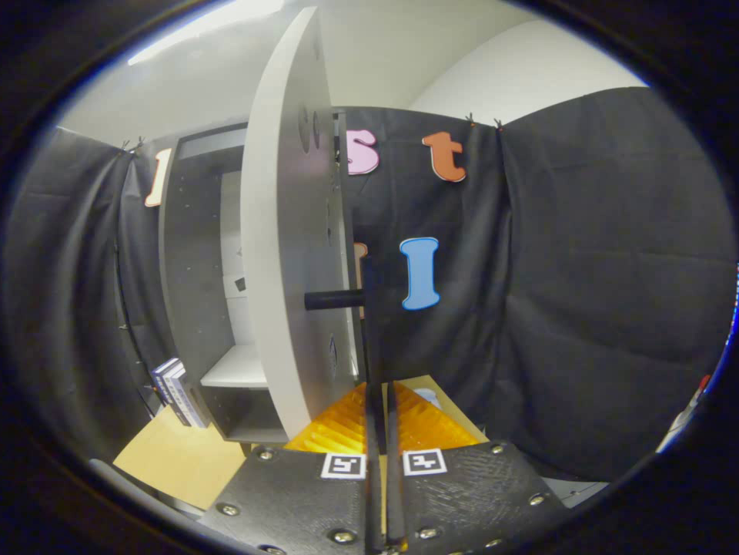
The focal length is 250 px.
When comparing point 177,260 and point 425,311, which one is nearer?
point 177,260

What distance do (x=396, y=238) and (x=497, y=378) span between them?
3.096 feet

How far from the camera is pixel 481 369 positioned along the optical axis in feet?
3.572

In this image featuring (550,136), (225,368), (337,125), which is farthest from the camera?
(550,136)

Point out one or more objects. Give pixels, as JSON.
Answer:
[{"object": "wooden table", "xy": [180, 463]}]

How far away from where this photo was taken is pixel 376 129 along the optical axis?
87.1 centimetres

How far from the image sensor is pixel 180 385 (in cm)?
53.2

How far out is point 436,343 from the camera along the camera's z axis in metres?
1.026

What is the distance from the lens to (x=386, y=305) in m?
0.969

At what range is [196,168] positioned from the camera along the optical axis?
46.8cm

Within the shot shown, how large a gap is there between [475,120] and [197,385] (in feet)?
5.794

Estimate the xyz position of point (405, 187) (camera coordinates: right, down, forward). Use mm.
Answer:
(135, -398, 913)

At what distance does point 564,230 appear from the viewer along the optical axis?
0.723 m

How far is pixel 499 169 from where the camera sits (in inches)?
38.13

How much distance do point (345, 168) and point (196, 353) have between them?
52.9 centimetres

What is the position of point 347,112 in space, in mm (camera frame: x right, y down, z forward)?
(-100, -803, 848)

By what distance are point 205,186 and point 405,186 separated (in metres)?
0.702

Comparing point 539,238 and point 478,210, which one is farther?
point 478,210
